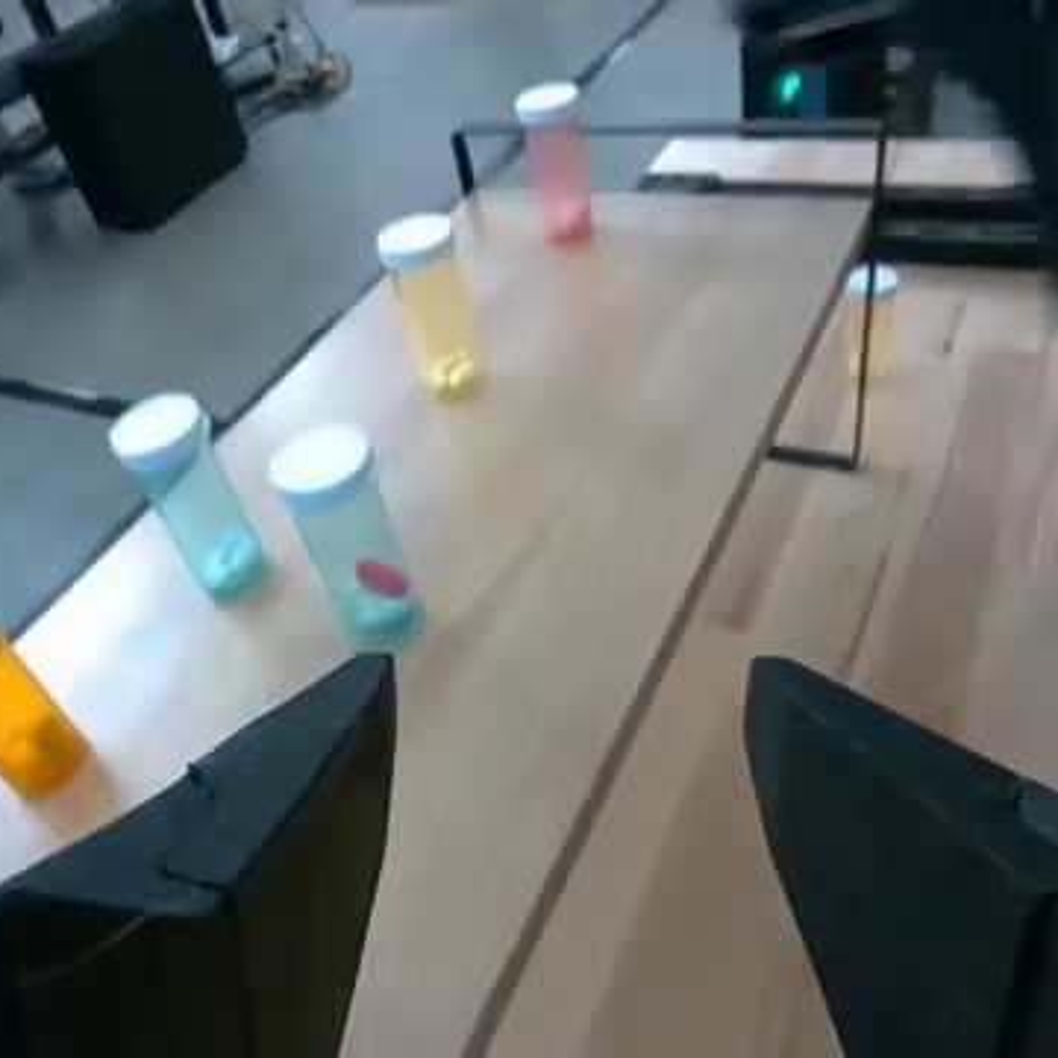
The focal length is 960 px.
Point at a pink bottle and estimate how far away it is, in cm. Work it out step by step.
Pixel: (545, 104)
Edges: (545, 87), (564, 241)
Apparent span = √((564 - 545)² + (241 - 87)²) = 155 px
Actual span ≈ 6.4 cm
Distance = focal length · actual span / apparent span = 960 · 6.4 / 155 = 39.6 cm
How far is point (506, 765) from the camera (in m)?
0.24
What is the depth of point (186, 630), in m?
0.29
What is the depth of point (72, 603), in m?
0.32
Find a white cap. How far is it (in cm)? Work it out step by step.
Pixel: (324, 456)
Edges: (275, 490), (370, 443)
Apparent span = √((370 - 275)² + (490 - 443)²) = 106 px
Actual span ≈ 2.6 cm
Distance = focal length · actual span / apparent span = 960 · 2.6 / 106 = 23.5 cm
